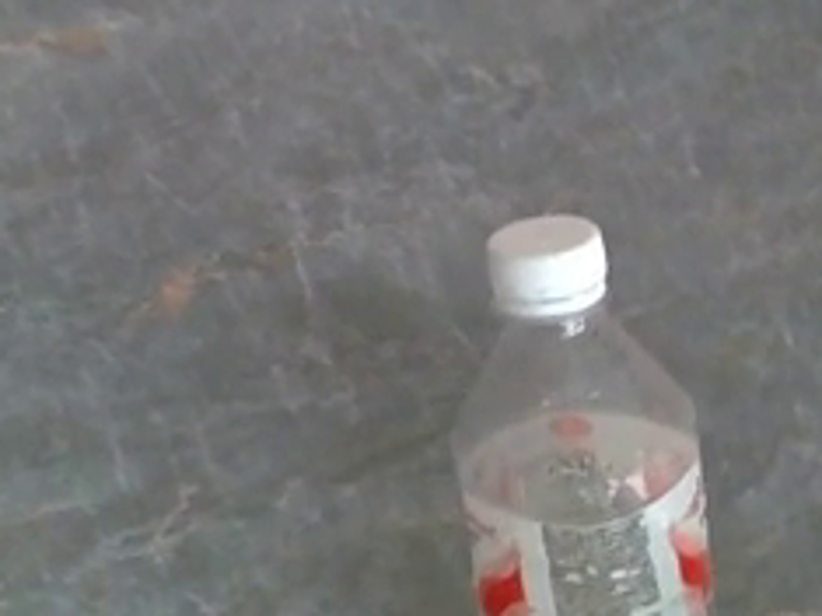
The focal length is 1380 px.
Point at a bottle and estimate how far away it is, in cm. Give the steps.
Location: (575, 435)
Endpoints: (473, 540), (706, 510)
Span in the image = √((706 - 473)² + (540 - 510)²) = 235 px
Actual span ≈ 6.6 cm
Depth = focal length × actual span / span in the image = 1380 × 6.6 / 235 = 38.8 cm
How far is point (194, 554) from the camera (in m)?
0.466
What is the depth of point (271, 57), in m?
0.573
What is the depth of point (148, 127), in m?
0.521
